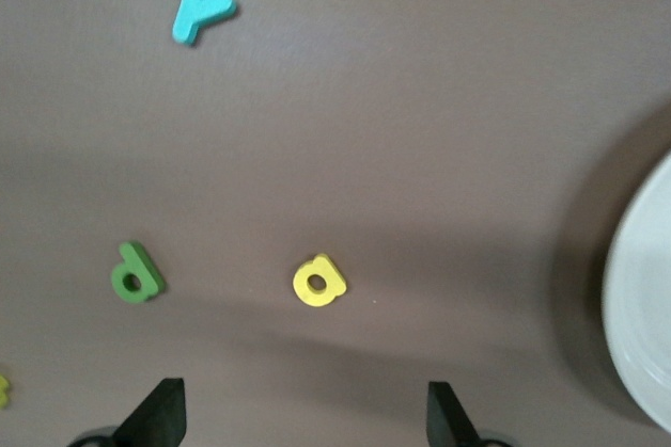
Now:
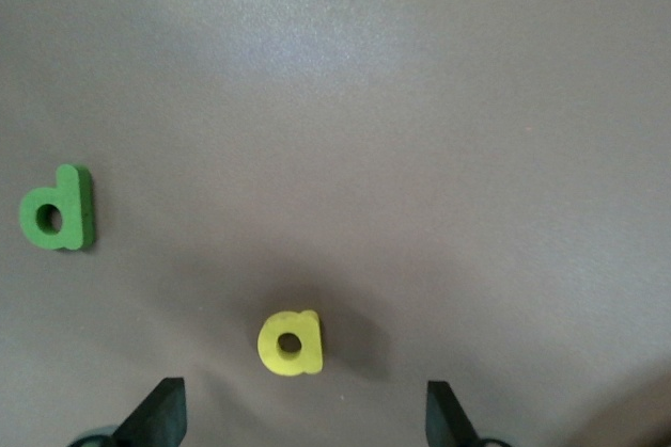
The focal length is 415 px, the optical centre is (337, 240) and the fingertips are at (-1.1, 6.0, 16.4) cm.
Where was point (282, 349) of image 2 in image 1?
[313, 288]
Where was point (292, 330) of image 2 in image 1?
[313, 272]
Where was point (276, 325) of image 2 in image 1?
[301, 274]
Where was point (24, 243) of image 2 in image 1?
[124, 305]
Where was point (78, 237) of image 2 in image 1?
[154, 285]
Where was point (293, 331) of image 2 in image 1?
[314, 272]
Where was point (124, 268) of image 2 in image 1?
[191, 290]
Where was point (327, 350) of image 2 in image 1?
[346, 274]
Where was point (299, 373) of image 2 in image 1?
[333, 298]
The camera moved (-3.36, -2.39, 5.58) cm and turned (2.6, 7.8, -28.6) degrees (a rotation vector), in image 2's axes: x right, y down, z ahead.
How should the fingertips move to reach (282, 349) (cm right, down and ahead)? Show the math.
In image 1: (313, 288)
Lens distortion: small
Corrected for the turn = (313, 288) rotated by (-2.6, -7.8, 28.6) degrees = (232, 276)
Shift in y = 276 − 349 = -73 px
Pixels from centre = 276 − 240 = 36 px
Depth = (focal length × move down − pixels from centre × move ahead) / shift = (415 × (-2.39) − 36 × 5.58) / (-73) = (-991.85 − 200.88) / (-73) = -1192.73 / (-73) = 16.3 cm
Right of the camera = (x − centre x) × depth / focal length = (282 − 337) × 16.3 / 415 = -2.2 cm
Down from the camera = (y − centre y) × depth / focal length = (349 − 240) × 16.3 / 415 = 4.3 cm
From the fingertips = (right, down, depth) − fingertips = (-2.2, 4.3, 16.3) − (-1.1, 6.0, 16.4) = (-1.1, -1.7, -0.1) cm
Between the fingers? maybe
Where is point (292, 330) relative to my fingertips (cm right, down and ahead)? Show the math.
In image 1: (313, 272)
Lens distortion: small
Corrected for the turn = (313, 272) rotated by (-2.6, -7.8, 28.6) degrees = (240, 261)
Shift in y = 261 − 330 = -69 px
Pixels from centre = 261 − 240 = 21 px
Depth = (focal length × move down − pixels from centre × move ahead) / shift = (415 × (-2.39) − 21 × 5.58) / (-69) = (-991.85 − 117.18) / (-69) = -1109.03 / (-69) = 16.1 cm
Right of the camera = (x − centre x) × depth / focal length = (292 − 337) × 16.1 / 415 = -1.7 cm
Down from the camera = (y − centre y) × depth / focal length = (330 − 240) × 16.1 / 415 = 3.5 cm
From the fingertips = (right, down, depth) − fingertips = (-1.7, 3.5, 16.1) − (-1.1, 6.0, 16.4) = (-0.6, -2.5, -0.3) cm
Between the fingers? no
